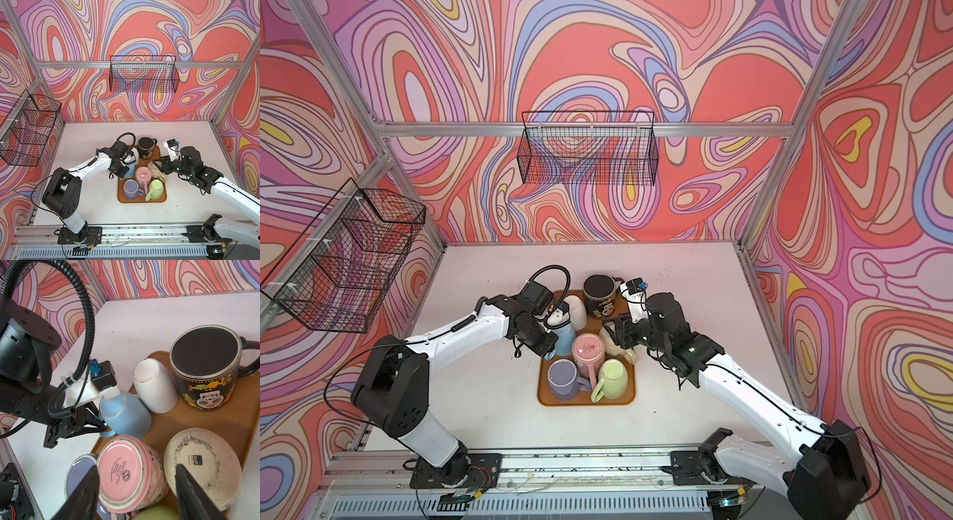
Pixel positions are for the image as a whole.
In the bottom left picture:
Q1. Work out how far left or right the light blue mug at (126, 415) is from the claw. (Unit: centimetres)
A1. Best guess: 1.1 centimetres left.

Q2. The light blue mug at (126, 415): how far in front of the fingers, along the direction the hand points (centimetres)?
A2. Roughly 15.1 centimetres.

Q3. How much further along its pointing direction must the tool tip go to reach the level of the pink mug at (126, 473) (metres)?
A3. About 0.060 metres along the axis.

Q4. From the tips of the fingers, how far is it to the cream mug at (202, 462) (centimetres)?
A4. Something like 12.4 centimetres.

